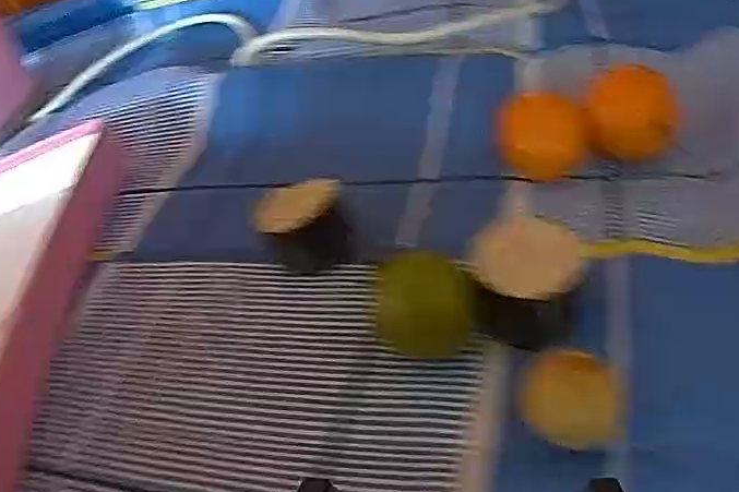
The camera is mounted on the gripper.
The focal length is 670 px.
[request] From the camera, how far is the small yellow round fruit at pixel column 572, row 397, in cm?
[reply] Its depth is about 17.0cm.
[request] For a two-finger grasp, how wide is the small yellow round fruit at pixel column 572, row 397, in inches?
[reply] I'd put it at 1.1in.
